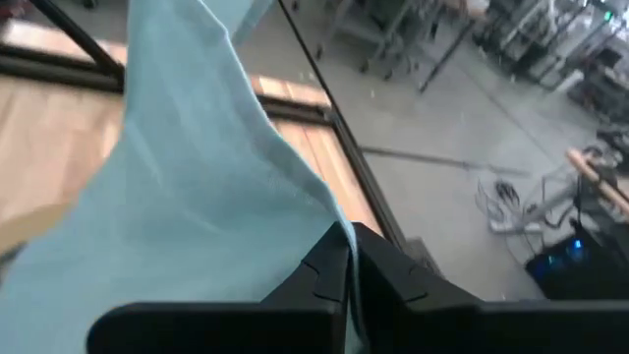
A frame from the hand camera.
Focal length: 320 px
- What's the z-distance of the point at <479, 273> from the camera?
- The point at <479, 273> sits about 6.8 ft away.
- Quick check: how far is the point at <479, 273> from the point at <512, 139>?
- About 9.3 ft apart.
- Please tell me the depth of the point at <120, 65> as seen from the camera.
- 2.0 ft.
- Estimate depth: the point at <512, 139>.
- Depth: 13.6 ft.
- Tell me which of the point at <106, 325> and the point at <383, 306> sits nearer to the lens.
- It's the point at <106, 325>.
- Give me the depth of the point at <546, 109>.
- I'd estimate 18.2 ft.
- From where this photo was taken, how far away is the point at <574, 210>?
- 7.6 ft.
